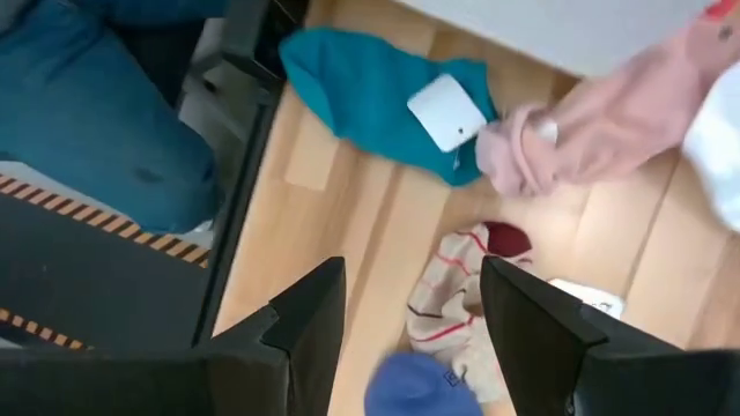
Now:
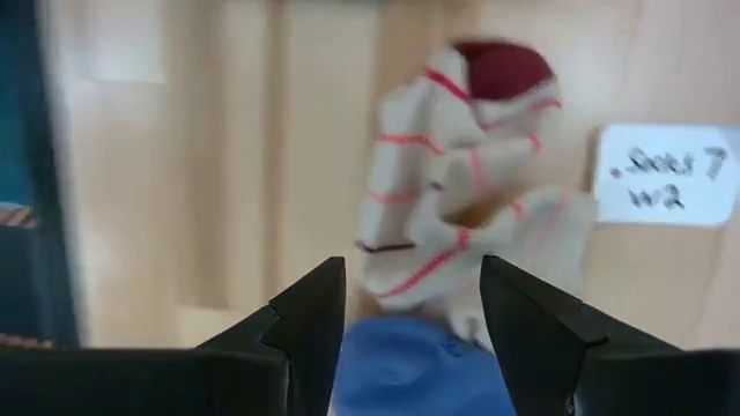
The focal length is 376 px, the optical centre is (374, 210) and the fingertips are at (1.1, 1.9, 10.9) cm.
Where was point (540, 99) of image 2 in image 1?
[523, 257]
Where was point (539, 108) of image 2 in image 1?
[520, 263]
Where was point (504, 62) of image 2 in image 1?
[507, 238]
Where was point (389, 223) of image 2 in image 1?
[432, 302]
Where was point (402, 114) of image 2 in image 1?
[453, 251]
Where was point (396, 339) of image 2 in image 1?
[419, 368]
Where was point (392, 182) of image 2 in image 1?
[439, 280]
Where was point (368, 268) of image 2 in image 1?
[414, 323]
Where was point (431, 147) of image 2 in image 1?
[464, 270]
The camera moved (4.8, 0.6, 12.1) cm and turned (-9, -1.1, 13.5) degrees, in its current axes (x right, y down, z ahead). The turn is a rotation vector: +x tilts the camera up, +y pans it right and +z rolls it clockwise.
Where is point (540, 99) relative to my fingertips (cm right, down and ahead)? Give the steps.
In image 1: (523, 257)
Lens distortion: small
Corrected for the turn = (523, 257) rotated by (9, 1.1, -13.5) degrees = (531, 161)
Disparity in y = 161 - 99 = 62 px
Pixels from centre = 161 - 210 = -49 px
Depth = (focal length × move down - pixels from centre × move ahead) / disparity = (376 × 0.6 - (-49) × 12.1) / 62 = (225.6 - (-592.9)) / 62 = 818.5 / 62 = 13.2 cm
Right of the camera = (x - centre x) × depth / focal length = (540 - 374) × 13.2 / 376 = 5.8 cm
Down from the camera = (y - centre y) × depth / focal length = (99 - 210) × 13.2 / 376 = -3.9 cm
Offset = (right, down, depth) - fingertips = (5.8, -3.9, 13.2) - (1.1, 1.9, 10.9) = (4.7, -5.8, 2.3) cm
Between the fingers? no
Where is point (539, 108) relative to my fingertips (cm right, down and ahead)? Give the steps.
In image 1: (520, 263)
Lens distortion: small
Corrected for the turn = (520, 263) rotated by (9, 1.1, -13.5) degrees = (529, 168)
Disparity in y = 168 - 108 = 60 px
Pixels from centre = 168 - 210 = -42 px
Depth = (focal length × move down - pixels from centre × move ahead) / disparity = (376 × 0.6 - (-42) × 12.1) / 60 = (225.6 - (-508.2)) / 60 = 733.8 / 60 = 12.2 cm
Right of the camera = (x - centre x) × depth / focal length = (539 - 374) × 12.2 / 376 = 5.4 cm
Down from the camera = (y - centre y) × depth / focal length = (108 - 210) × 12.2 / 376 = -3.3 cm
Offset = (right, down, depth) - fingertips = (5.4, -3.3, 12.2) - (1.1, 1.9, 10.9) = (4.3, -5.2, 1.3) cm
Between the fingers? no
